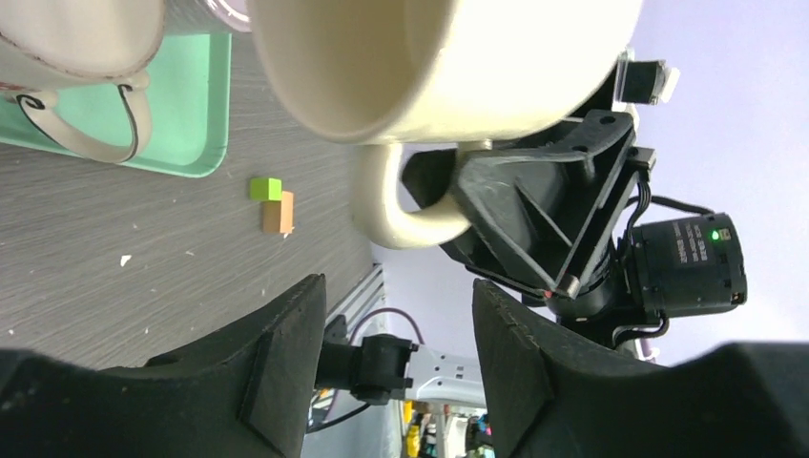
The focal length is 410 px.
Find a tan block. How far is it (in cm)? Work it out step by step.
Location: (277, 218)
Endpoints: (262, 212), (293, 212)
Size in pixels = 293 - 262 = 31 px
Physical size: about 3.5 cm
Distance = focal length * physical size / size in pixels = 410 * 3.5 / 31 = 46.3 cm
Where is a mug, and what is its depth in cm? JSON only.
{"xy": [394, 72], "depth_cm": 15.1}
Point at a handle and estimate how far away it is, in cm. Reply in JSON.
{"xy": [397, 229], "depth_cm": 13.4}
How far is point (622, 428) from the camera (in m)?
0.052
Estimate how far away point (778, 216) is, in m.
0.653
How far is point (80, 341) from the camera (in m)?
0.286
